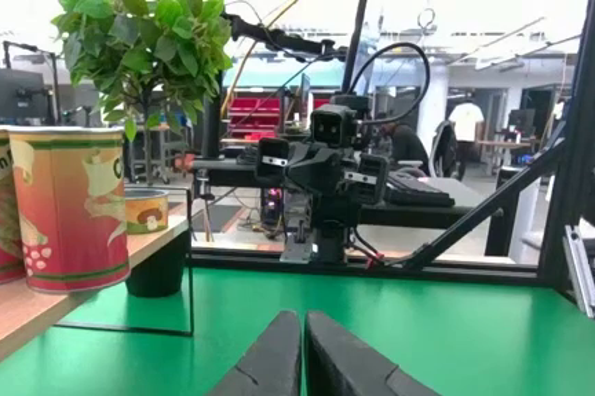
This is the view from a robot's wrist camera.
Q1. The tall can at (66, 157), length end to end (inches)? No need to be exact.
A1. 4 in

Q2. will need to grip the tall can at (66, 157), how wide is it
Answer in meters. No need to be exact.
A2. 0.06 m

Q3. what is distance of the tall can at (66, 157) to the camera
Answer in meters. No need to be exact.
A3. 0.25 m

